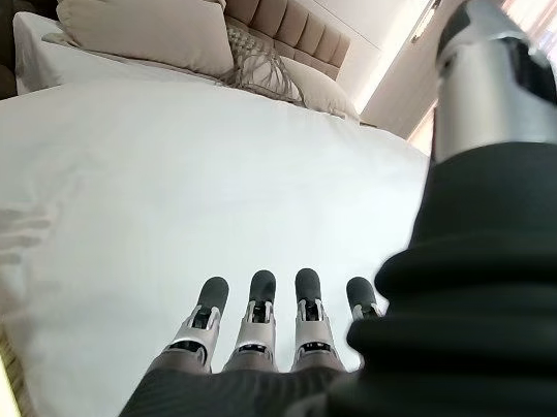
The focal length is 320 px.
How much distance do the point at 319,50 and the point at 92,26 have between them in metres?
1.35

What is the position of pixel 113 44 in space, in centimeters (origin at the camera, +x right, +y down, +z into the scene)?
(-47.9, -47.7, 91.0)

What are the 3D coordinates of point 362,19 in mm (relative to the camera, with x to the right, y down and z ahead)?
(563, -1268, 2069)

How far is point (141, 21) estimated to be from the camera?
95.5 centimetres

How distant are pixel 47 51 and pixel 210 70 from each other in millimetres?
491

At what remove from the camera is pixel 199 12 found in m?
1.14

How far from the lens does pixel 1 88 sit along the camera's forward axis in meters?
0.84

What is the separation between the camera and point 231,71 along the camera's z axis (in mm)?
1232

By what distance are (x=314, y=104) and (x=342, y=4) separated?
2.572 feet

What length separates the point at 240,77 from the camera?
1256 millimetres

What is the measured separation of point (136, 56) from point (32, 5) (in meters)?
0.35

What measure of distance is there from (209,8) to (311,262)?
1.21 metres

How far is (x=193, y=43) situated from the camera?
108.5 centimetres

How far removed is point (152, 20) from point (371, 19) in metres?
1.69

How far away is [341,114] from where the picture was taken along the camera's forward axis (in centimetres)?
186.4

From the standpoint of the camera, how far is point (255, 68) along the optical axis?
4.335ft

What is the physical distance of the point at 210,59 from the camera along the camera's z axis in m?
1.14

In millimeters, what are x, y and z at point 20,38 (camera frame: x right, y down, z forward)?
(-747, -494, 904)
